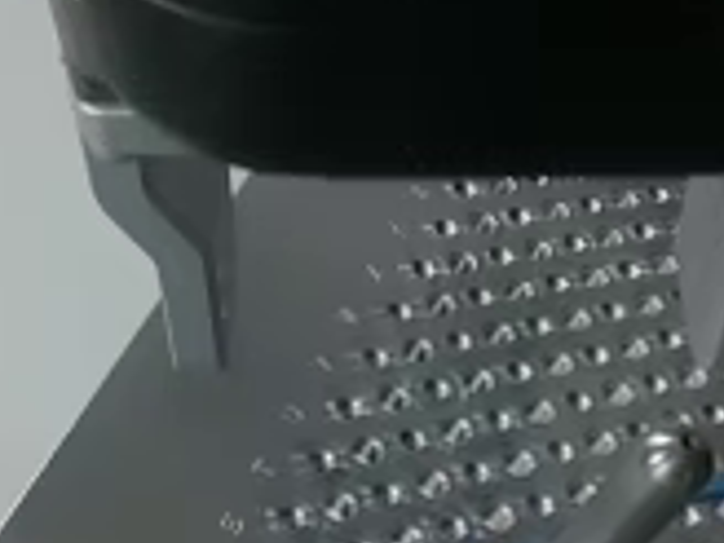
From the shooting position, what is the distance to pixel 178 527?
0.34m

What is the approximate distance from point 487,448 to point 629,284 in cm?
8.7

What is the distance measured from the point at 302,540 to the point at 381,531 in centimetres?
2.2

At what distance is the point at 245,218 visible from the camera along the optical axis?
411mm

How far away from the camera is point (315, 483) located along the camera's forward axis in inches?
14.17

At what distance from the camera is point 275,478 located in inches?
14.07

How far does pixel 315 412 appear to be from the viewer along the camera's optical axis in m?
0.37

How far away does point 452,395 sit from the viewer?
15.33 inches

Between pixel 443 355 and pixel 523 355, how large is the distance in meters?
0.03

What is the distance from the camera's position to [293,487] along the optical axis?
357 mm

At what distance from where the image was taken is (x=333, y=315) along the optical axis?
396 mm

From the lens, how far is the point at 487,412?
1.276 feet

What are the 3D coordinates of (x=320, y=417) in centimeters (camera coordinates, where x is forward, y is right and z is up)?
(37.4, -1.2, -4.1)

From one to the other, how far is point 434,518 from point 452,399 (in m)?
0.04

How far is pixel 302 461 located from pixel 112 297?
75 millimetres

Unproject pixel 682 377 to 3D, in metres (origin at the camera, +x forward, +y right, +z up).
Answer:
(0.416, 0.099, -0.033)

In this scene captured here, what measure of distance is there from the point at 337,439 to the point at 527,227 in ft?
0.36

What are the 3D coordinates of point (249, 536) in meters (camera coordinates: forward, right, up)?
(0.345, -0.029, -0.069)
